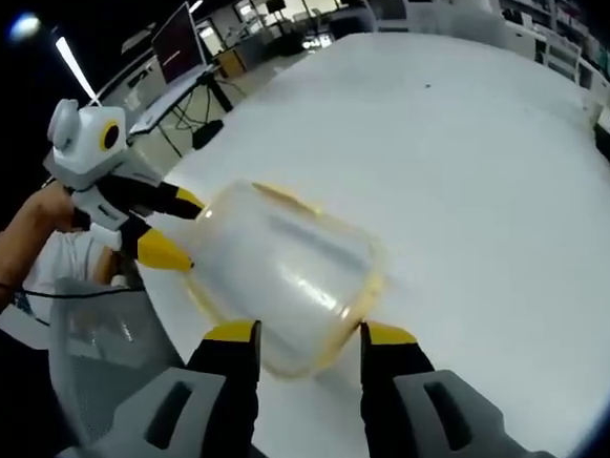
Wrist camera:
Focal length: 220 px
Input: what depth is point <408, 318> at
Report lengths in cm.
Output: About 15.8 centimetres from the camera.
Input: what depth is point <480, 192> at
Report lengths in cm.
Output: About 18.4 centimetres from the camera.
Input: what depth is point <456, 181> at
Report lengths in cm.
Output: About 20.2 centimetres from the camera.
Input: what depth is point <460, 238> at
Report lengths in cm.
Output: About 17.3 centimetres from the camera.
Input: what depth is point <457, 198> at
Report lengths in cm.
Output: About 19.3 centimetres from the camera.
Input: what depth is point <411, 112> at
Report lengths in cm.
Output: About 28.4 centimetres from the camera.
